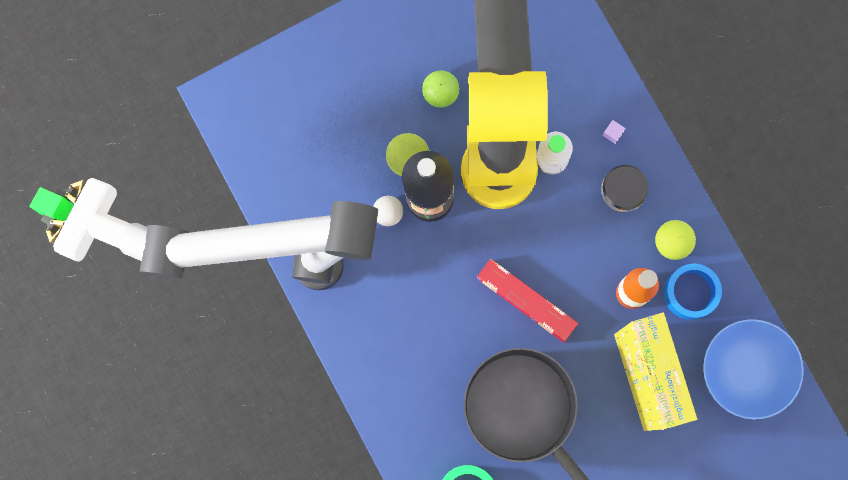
**Question:** Tell me the distance between the camera and the bottle at <554, 153>. Tell me briefly.
**Answer:** Close to 2.60 metres.

**Question:** Tell me the distance between the camera and the can at <624, 188>. Tell me briefly.
**Answer:** Close to 2.68 metres.

**Question:** Tell me the distance between the camera and the box at <527, 300>. Tell me briefly.
**Answer:** Close to 2.65 metres.

**Question:** Tell me the distance between the camera and point <514, 413>. Tell me briefly.
**Answer:** Close to 2.66 metres.

**Question:** Tell me the distance between the camera and point <642, 301>. Tell me briefly.
**Answer:** Close to 2.54 metres.

**Question:** Tell me the distance between the camera and the bowl at <753, 369>. Tell me briefly.
**Answer:** Close to 2.66 metres.

**Question:** Estimate depth: point <750, 310>. Tell me briefly.
**Answer:** The camera is 2.68 metres from point <750, 310>.

**Question:** Distance of point <276, 251> from the lens? Tell me briefly.
**Answer:** Roughly 2.20 metres from the viewpoint.

